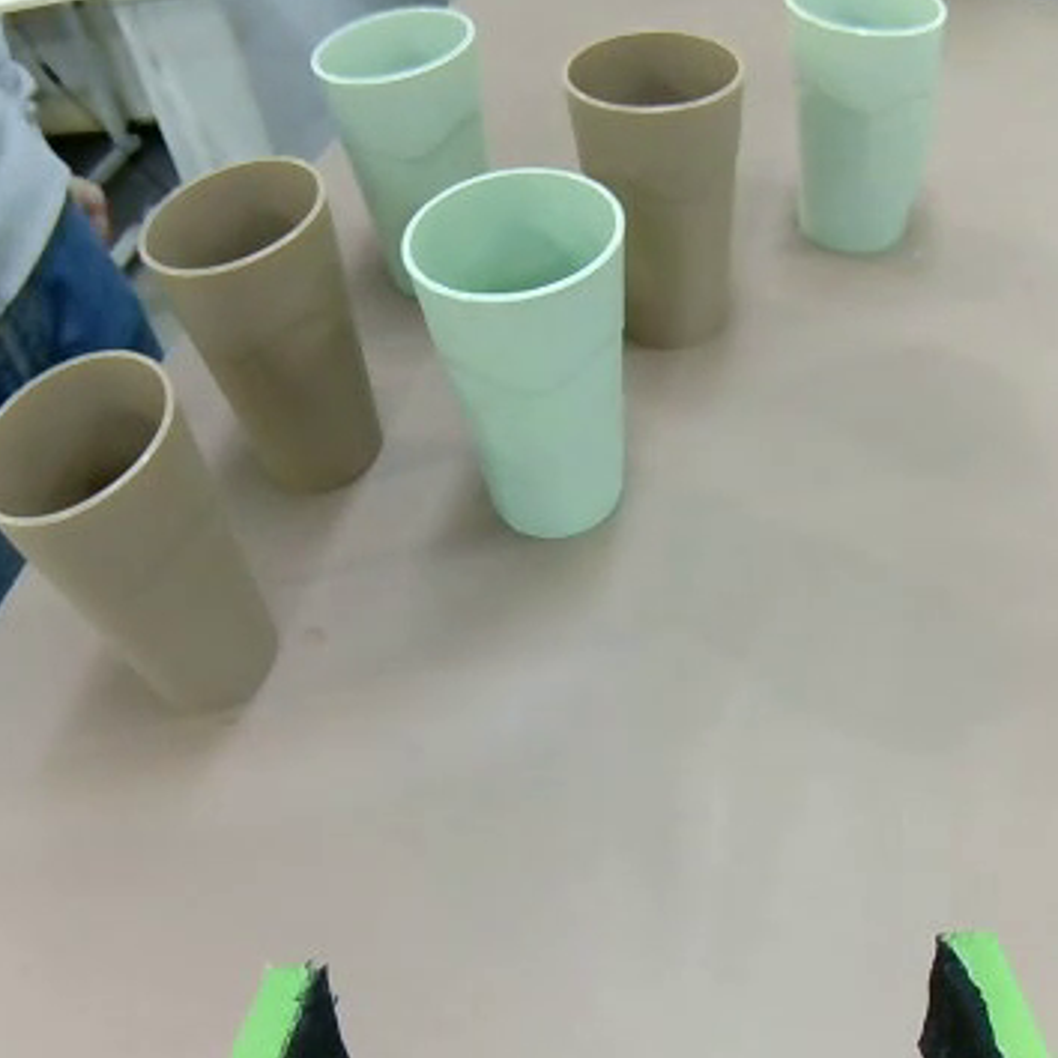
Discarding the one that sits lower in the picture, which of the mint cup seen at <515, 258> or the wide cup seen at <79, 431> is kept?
The mint cup.

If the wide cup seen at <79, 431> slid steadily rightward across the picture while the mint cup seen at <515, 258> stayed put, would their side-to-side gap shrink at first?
Yes.

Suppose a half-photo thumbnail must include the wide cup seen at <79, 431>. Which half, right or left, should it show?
Left.

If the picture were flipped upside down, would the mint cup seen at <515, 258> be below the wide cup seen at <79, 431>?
Yes.

